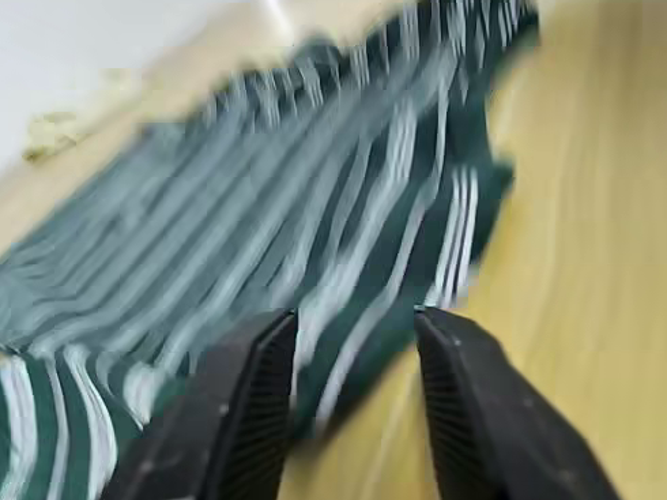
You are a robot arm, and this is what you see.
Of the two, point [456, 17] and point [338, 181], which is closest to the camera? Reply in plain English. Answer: Of point [456, 17] and point [338, 181], the shallower in depth is point [338, 181].
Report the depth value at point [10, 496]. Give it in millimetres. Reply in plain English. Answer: From the lens, point [10, 496] is about 149 millimeters away.
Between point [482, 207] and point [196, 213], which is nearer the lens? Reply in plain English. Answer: Checking point [196, 213] against point [482, 207], the one with less depth is point [482, 207].
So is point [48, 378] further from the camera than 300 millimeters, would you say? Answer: no
